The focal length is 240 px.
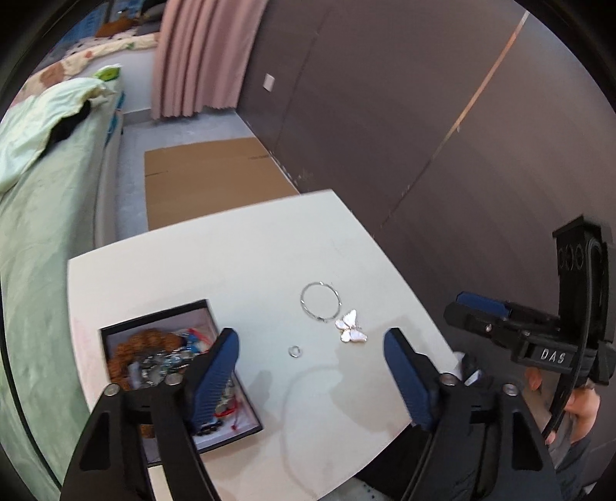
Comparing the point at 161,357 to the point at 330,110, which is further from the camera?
the point at 330,110

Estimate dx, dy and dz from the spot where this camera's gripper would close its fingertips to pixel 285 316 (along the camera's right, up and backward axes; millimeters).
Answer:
(-27, -20, -130)

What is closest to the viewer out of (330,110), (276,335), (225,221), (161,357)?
(161,357)

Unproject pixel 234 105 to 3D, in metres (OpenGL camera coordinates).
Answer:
(-0.526, 1.146, -1.318)

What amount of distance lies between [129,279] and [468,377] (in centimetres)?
70.9

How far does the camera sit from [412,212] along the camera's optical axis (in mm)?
657

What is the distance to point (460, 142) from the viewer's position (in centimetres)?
45.9

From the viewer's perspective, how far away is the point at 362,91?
630mm

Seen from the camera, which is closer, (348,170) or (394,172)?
(394,172)

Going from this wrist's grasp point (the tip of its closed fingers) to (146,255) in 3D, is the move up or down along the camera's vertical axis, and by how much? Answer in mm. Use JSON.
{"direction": "up", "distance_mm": 50}

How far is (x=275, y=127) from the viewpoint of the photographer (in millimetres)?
1096

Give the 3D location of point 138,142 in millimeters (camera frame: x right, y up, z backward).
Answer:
(-1001, 736, -965)

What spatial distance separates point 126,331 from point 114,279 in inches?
4.04

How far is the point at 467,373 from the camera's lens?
0.469 metres

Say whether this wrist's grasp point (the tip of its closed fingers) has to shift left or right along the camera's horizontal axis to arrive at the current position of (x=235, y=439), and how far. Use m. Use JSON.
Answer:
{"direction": "left", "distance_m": 0.054}

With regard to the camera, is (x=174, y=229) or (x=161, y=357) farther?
(x=174, y=229)

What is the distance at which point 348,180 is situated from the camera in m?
0.828

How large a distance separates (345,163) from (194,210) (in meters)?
0.612

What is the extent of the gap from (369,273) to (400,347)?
251 millimetres

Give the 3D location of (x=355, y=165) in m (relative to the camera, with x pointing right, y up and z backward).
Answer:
(0.162, 0.366, -0.776)

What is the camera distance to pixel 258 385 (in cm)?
21.0

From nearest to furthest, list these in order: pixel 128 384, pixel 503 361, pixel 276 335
1. pixel 128 384
2. pixel 276 335
3. pixel 503 361

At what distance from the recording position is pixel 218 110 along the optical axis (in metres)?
1.381

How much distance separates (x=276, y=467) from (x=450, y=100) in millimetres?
796

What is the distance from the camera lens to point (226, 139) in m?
1.186

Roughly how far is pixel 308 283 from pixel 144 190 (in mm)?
959

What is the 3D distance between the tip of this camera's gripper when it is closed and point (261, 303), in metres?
0.140
